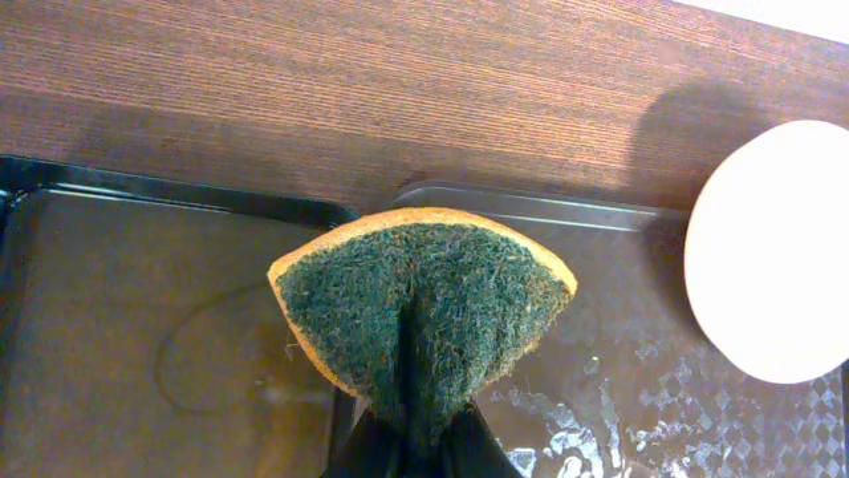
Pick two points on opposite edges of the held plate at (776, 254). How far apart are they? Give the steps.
Actual size ≈ 17.8 cm
Edges: (766, 132), (766, 380)
Size in pixels = 380 − 132 = 248 px
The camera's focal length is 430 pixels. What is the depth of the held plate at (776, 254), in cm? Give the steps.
Distance = focal length × actual size / size in pixels = 430 × 17.8 / 248 = 30.9 cm
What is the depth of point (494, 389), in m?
0.28
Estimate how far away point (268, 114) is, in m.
0.26
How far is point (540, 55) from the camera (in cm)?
31.3
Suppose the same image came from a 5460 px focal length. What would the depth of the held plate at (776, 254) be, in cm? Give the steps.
Distance = focal length × actual size / size in pixels = 5460 × 17.8 / 248 = 391.9 cm
